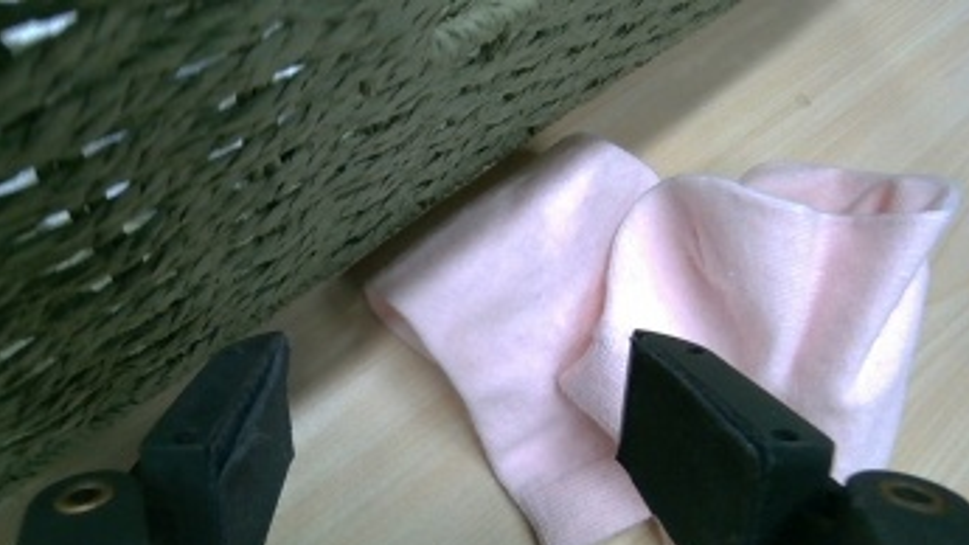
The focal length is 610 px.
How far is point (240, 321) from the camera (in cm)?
14.7
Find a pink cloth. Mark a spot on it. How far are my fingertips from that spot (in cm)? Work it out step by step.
Where the fingertips would meet: at (451, 378), depth ≈ 11.4 cm
Pink cloth: at (765, 265), depth ≈ 13.8 cm
Ahead = object depth − fingertip depth = 13.8 − 11.4 = 2.4 cm
Right of the fingertips ≈ 7.4 cm
Down from the fingertips ≈ -2.4 cm
Distance = √(ahead² + right² + down²) = √(2.4² + 7.4² + (-2.4)²) = 8.1 cm
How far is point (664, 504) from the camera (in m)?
0.089
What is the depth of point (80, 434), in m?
0.133
